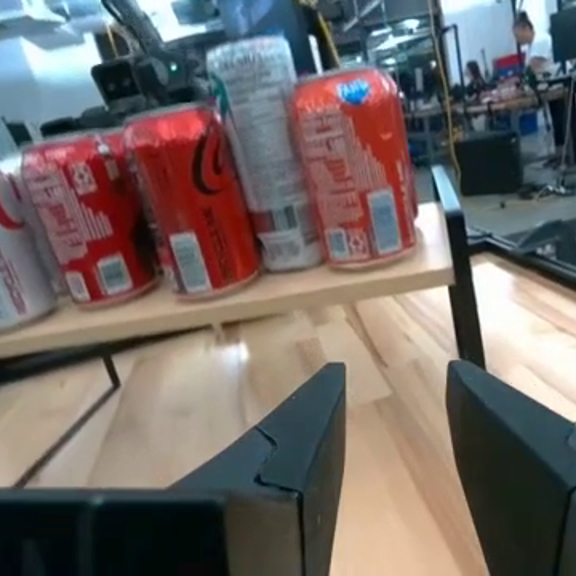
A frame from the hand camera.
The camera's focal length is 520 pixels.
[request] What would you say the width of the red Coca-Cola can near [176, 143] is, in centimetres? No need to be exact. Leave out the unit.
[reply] 6
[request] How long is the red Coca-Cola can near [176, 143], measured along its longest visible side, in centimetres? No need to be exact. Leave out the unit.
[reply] 12
